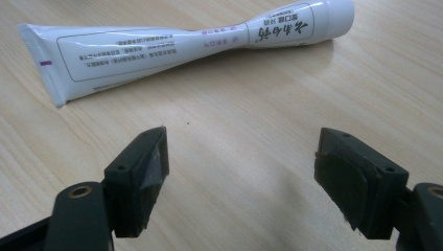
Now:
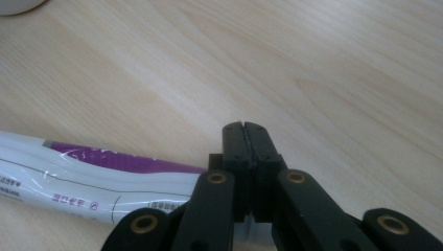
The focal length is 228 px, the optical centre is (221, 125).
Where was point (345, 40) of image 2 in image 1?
[387, 10]
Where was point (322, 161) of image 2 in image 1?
[380, 98]
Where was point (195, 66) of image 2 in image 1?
hidden
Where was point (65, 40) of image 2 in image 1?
out of view
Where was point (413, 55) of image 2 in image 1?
out of view
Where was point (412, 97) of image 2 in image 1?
out of view
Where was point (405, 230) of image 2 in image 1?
on the gripper
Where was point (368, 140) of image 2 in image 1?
[418, 84]
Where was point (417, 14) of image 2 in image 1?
out of view
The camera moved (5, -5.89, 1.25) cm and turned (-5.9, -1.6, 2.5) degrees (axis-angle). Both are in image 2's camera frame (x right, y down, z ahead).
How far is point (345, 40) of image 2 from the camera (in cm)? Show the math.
Same point in image 1: (387, 10)
Lens distortion: small
With the camera's turn undone = (387, 10) rotated by (5.9, 1.6, -2.5) degrees = (402, -32)
Shift in y = -32 - 40 = -72 px
Pixels from centre = -32 - 125 = -157 px
Depth = (focal length · move down - pixels from centre · move ahead) / shift = (228 · (-5.89) - (-157) · 1.25) / (-72) = (-1342.92 - (-196.25)) / (-72) = -1146.67 / (-72) = 15.9 cm
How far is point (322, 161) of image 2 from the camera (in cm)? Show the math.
Same point in image 1: (380, 98)
Lens distortion: small
With the camera's turn undone = (380, 98) rotated by (5.9, 1.6, -2.5) degrees = (391, 66)
Shift in y = 66 - 161 = -95 px
Pixels from centre = 66 - 125 = -59 px
Depth = (focal length · move down - pixels from centre · move ahead) / shift = (228 · (-5.89) - (-59) · 1.25) / (-95) = (-1342.92 - (-73.75)) / (-95) = -1269.17 / (-95) = 13.4 cm
